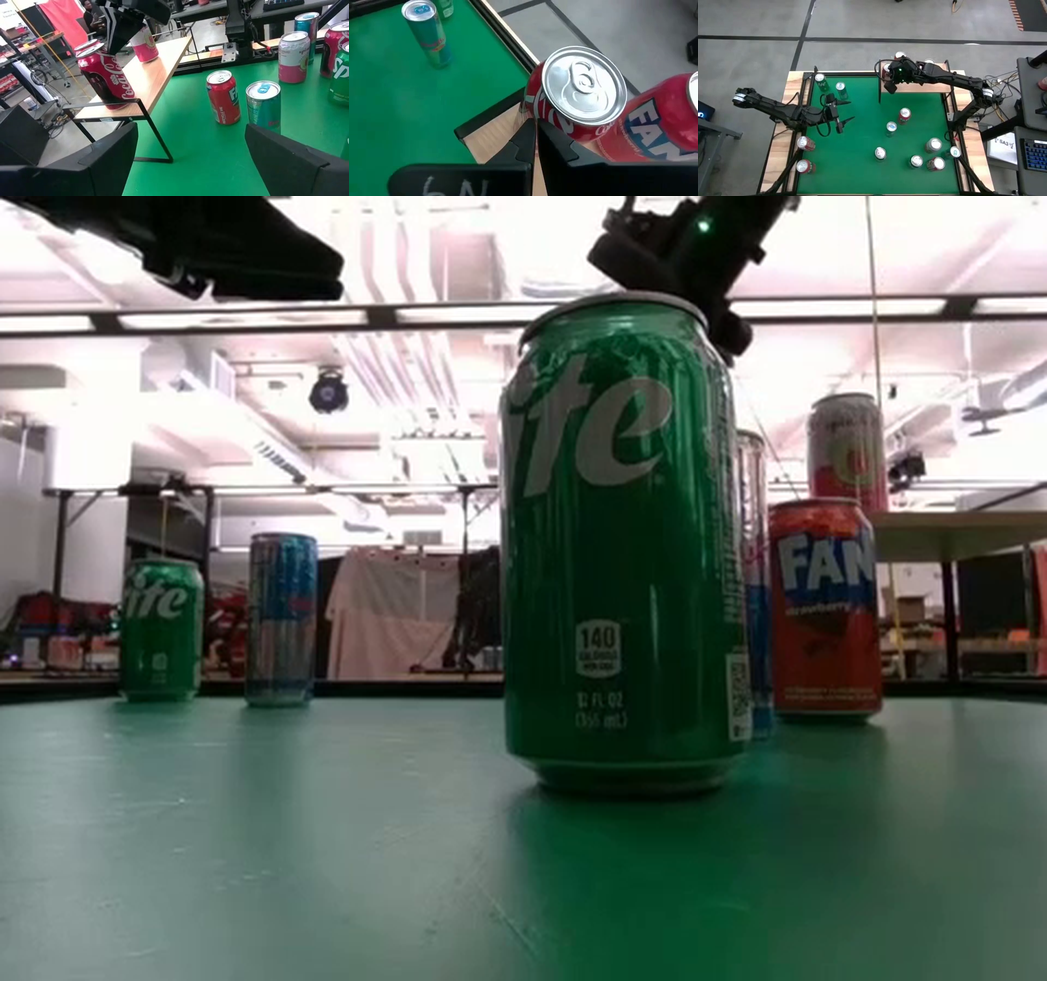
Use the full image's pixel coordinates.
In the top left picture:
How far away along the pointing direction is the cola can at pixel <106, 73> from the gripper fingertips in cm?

20.6 centimeters.

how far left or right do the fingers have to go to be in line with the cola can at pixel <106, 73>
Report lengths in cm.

Left 13.1 centimeters.

